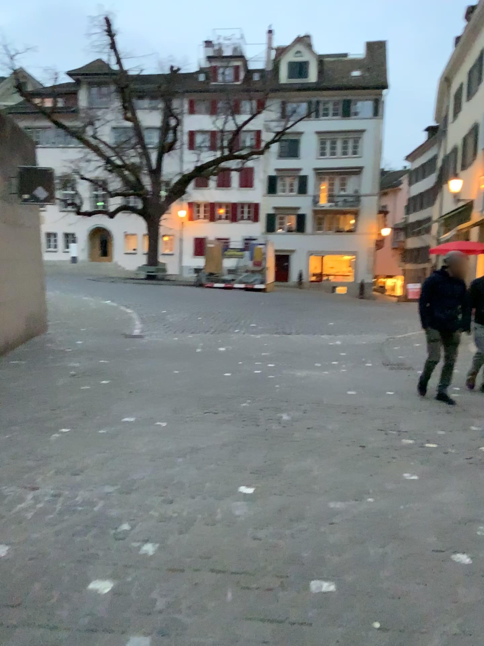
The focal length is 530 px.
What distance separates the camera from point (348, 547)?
268 cm

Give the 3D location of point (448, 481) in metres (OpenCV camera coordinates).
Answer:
(1.42, 1.13, 3.64)

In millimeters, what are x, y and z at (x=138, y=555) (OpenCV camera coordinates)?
(-478, 1116, 2486)

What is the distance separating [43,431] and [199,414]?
136cm

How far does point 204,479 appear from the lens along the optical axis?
343cm

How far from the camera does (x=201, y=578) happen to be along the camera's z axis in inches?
92.4

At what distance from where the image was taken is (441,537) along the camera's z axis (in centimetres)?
286

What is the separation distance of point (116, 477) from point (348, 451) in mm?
1783

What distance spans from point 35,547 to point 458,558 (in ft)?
6.77

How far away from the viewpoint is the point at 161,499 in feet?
10.2

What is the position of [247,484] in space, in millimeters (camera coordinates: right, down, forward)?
(39, 1073, 3393)

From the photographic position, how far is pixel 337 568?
2.49 meters

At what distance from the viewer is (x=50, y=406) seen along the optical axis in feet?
15.6

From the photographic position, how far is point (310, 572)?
2438mm

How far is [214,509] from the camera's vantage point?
3016 millimetres

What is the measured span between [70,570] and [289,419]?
2.81 m
